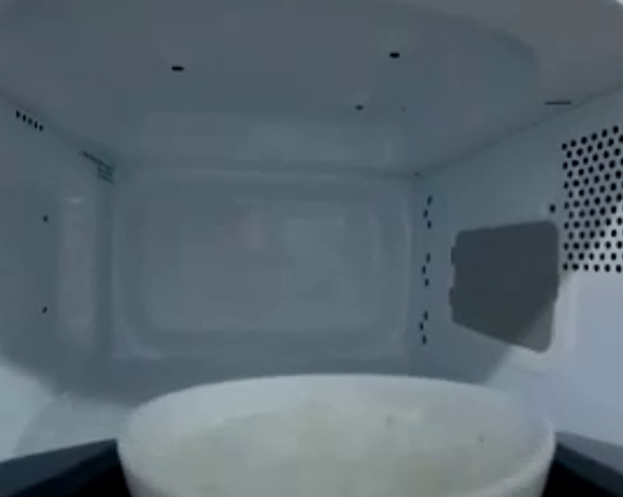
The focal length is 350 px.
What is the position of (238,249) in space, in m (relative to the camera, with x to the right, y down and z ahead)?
(-0.063, 0.001, 0.301)

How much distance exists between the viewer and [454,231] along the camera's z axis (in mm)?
247

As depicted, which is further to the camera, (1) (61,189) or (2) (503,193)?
(1) (61,189)

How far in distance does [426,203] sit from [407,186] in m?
0.028

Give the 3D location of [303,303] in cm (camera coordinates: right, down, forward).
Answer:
(-0.7, 4.9, 30.8)

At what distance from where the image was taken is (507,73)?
0.122 m

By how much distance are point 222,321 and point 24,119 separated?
0.691 ft

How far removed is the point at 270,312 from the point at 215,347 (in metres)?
0.058

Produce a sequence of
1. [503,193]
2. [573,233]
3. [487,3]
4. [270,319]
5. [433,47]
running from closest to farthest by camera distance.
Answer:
[487,3] < [433,47] < [573,233] < [503,193] < [270,319]

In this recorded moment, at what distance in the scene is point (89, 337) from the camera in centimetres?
25.7

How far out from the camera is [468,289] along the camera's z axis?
0.224 meters

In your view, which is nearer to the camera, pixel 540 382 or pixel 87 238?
pixel 540 382

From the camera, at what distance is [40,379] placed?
0.636 ft

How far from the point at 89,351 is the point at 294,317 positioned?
6.88 inches

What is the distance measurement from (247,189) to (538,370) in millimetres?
253

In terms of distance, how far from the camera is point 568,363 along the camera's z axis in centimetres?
13.3

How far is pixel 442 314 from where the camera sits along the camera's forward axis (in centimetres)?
25.7

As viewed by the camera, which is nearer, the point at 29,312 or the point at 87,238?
the point at 29,312

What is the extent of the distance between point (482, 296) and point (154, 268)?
10.14 inches

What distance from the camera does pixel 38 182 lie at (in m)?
0.206

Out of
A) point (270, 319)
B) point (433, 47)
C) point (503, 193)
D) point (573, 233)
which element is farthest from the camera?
point (270, 319)

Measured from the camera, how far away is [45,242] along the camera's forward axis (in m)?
0.219

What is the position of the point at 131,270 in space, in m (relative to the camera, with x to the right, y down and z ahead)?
(-0.154, 0.017, 0.283)
